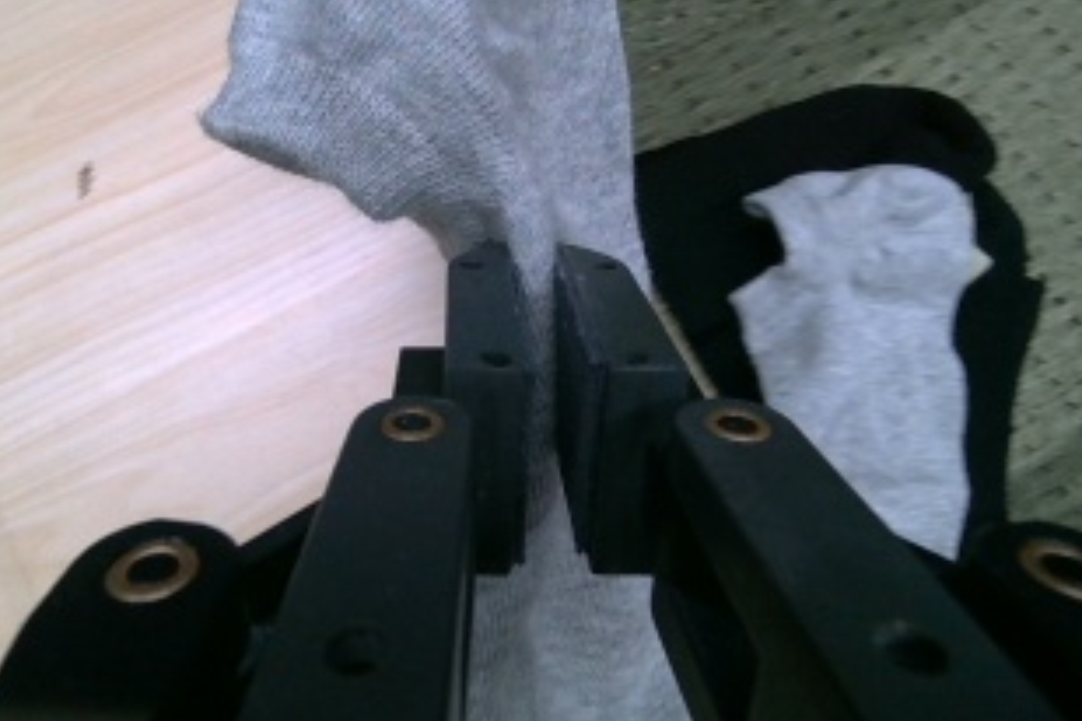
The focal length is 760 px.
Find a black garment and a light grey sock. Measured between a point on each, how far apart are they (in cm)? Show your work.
Black garment: at (863, 127), depth ~ 29.5 cm
Light grey sock: at (849, 309), depth ~ 25.5 cm
Offset across the image ~ 7.6 cm
Depth offset = 29.5 - 25.5 = 4.0 cm
Straight-line distance = sqrt(offset across the image**2 + depth offset**2) = sqrt(7.6**2 + 4.0**2) = 8.6 cm
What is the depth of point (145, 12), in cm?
33.4
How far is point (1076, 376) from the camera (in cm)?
28.3
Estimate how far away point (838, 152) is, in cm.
29.2
